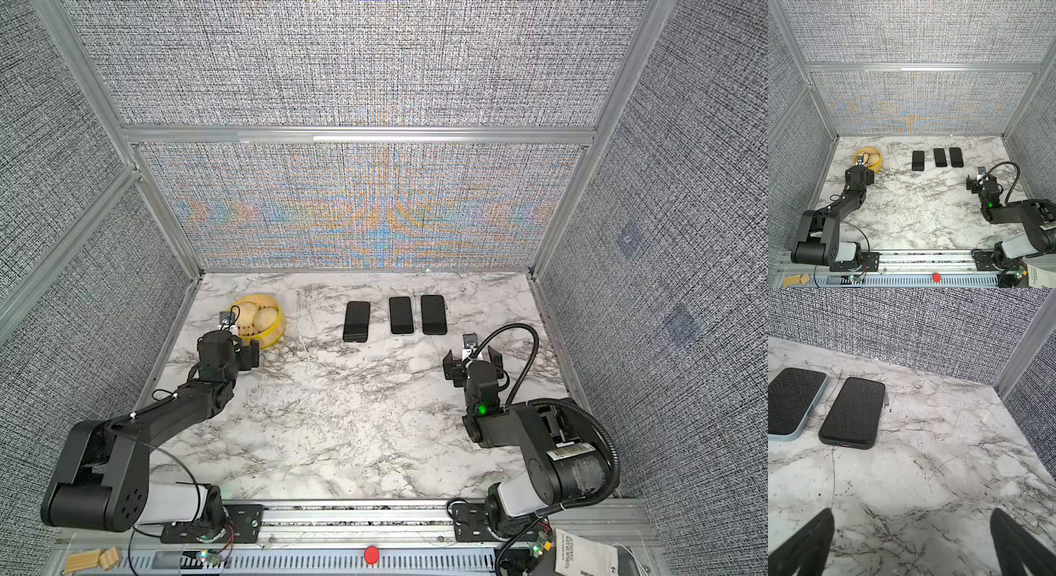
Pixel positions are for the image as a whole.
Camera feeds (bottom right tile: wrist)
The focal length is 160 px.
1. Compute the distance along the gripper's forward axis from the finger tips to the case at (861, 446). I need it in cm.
roughly 12.6 centimeters
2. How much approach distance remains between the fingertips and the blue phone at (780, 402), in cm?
roughly 16.4 centimeters
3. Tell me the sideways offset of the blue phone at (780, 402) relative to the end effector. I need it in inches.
left 7.5 inches
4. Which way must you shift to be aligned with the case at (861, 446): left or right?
left
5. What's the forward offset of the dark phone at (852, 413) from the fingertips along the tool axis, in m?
roughly 0.175 meters
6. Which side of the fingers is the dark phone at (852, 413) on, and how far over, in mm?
left 92 millimeters
